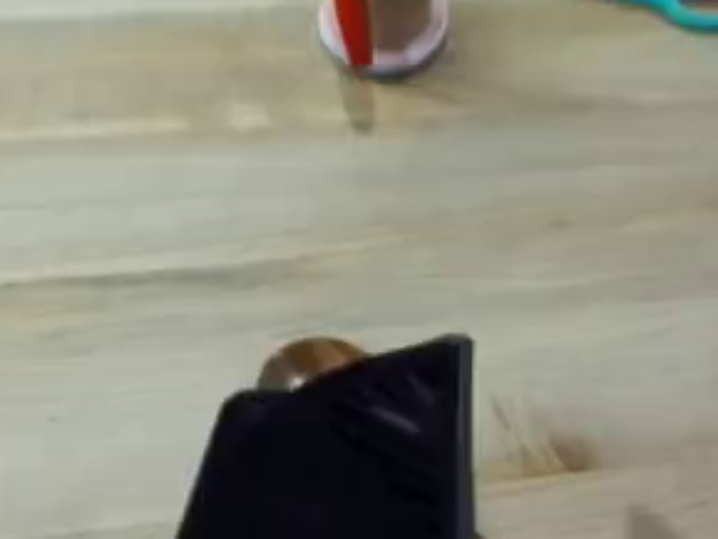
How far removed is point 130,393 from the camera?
0.488 m

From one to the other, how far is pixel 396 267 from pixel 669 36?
0.823 feet

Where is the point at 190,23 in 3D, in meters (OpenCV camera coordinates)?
(-0.105, -0.156, 0.596)

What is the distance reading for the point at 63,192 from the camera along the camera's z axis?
1.779ft

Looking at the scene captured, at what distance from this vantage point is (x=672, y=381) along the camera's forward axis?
48.0cm

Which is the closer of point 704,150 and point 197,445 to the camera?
point 197,445

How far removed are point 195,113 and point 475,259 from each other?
0.634 ft

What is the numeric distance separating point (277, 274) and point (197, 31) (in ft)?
0.592

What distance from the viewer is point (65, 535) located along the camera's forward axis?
45.7 centimetres

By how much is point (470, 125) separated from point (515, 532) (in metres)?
0.247

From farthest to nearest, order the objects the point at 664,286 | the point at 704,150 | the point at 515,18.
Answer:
1. the point at 515,18
2. the point at 704,150
3. the point at 664,286

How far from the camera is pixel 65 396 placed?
0.489 meters

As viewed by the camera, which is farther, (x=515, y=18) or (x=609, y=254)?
(x=515, y=18)

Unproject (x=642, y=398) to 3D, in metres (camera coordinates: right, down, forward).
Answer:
(0.154, 0.070, 0.477)

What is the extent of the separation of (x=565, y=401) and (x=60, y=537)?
0.261 metres

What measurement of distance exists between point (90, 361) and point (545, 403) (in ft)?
0.791

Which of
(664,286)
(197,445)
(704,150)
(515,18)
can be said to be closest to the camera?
(197,445)

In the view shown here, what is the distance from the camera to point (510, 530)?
1.477ft

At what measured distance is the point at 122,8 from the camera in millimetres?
602

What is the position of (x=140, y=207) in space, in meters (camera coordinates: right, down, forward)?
(-0.122, -0.035, 0.537)

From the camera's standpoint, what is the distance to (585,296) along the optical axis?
0.503 m

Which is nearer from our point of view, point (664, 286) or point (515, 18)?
point (664, 286)

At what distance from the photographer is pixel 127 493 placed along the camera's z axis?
18.32 inches
